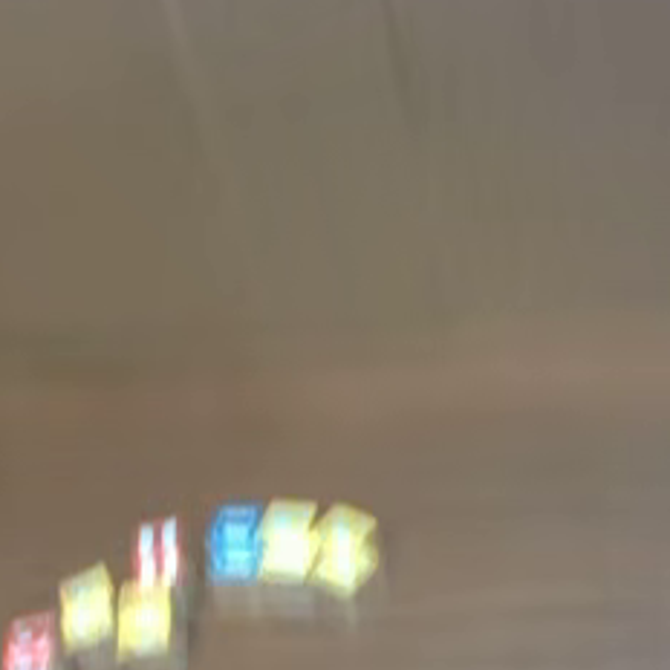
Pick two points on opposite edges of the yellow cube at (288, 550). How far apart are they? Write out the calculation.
Real size ≈ 4.6 cm
Endpoints: (288, 501), (288, 581)
Size in the image = 581 − 501 = 80 px
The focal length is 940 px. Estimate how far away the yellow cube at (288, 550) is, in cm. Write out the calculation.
Distance = focal length × real size / size in the image = 940 × 4.6 / 80 = 54.0 cm
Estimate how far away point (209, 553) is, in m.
0.571
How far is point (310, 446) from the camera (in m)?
0.619
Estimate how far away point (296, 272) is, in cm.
68.6
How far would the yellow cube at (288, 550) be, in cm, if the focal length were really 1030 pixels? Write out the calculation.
Distance = focal length × real size / size in the image = 1030 × 4.6 / 80 = 59.2 cm
